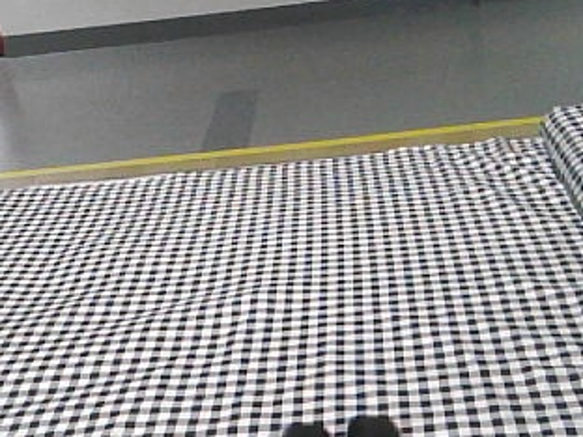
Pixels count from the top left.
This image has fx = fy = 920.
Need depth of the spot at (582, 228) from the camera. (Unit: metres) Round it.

The depth of the spot at (582, 228) is 1.13 m.

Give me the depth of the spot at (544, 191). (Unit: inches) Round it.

The distance between the lens and the spot at (544, 191) is 49 in.

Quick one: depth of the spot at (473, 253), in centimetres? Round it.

The camera sees the spot at (473, 253) at a depth of 111 cm.

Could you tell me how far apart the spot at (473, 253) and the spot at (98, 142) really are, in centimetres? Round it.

The estimated distance from the spot at (98, 142) to the spot at (473, 253) is 237 cm.

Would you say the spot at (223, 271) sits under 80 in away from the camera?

Yes.

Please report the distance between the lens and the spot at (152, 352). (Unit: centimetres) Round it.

In camera coordinates, the spot at (152, 352) has a depth of 100 cm.

